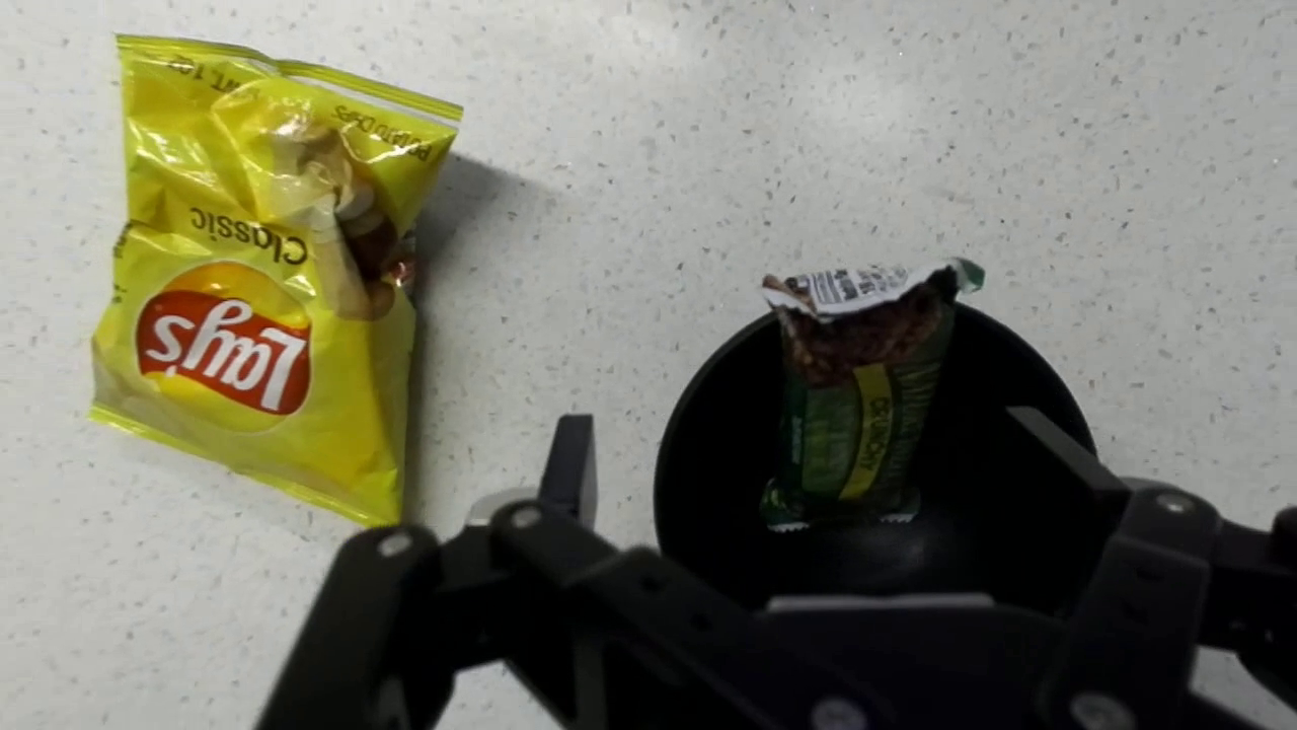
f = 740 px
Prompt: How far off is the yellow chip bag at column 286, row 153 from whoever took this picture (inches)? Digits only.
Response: 9.4

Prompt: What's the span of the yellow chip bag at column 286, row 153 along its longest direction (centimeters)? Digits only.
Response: 14.3

